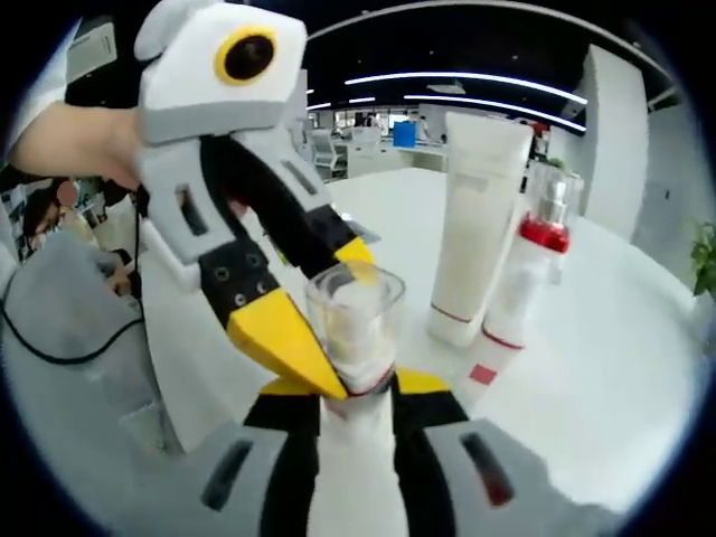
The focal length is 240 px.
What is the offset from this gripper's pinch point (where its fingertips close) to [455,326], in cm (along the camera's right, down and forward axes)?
(7.4, -0.4, 5.6)

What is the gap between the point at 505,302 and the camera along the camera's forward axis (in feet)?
0.316

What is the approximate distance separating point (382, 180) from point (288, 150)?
71.8cm

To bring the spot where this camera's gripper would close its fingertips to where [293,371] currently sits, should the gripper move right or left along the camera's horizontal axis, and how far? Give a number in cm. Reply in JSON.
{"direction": "left", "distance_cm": 3.1}

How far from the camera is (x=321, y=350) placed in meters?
0.074

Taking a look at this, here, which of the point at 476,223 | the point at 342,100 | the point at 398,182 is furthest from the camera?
the point at 342,100

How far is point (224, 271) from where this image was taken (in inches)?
2.59

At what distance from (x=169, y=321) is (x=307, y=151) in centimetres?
378.9

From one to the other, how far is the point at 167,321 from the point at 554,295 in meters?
0.506

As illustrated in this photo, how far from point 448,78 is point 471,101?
0.753 meters

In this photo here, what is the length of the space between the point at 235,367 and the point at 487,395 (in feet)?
0.697

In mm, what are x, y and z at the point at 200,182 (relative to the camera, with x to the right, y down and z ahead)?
(-62, -33, 74)

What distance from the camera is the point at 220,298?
0.063 metres

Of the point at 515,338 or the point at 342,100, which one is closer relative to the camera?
the point at 515,338

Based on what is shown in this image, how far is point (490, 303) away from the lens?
0.341 ft

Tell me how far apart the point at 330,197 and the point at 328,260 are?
0.110 ft

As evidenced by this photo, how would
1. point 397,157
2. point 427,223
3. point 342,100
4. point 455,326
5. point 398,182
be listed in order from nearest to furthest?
point 455,326 < point 427,223 < point 398,182 < point 397,157 < point 342,100

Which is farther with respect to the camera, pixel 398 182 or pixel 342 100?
pixel 342 100

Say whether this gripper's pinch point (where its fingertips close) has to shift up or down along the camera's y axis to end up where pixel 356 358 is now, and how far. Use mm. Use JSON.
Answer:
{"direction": "up", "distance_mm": 25}

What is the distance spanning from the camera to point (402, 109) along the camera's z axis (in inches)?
182.01

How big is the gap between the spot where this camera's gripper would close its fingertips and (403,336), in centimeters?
8.7

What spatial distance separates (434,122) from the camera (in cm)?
447.8

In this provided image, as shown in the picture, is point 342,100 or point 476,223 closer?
point 476,223

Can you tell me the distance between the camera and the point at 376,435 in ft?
0.421

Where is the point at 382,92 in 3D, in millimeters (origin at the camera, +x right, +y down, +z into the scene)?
(617, -4101, 4376)

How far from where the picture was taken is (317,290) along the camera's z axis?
73 millimetres

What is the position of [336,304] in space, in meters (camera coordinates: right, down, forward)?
(-0.006, 0.011, 0.068)
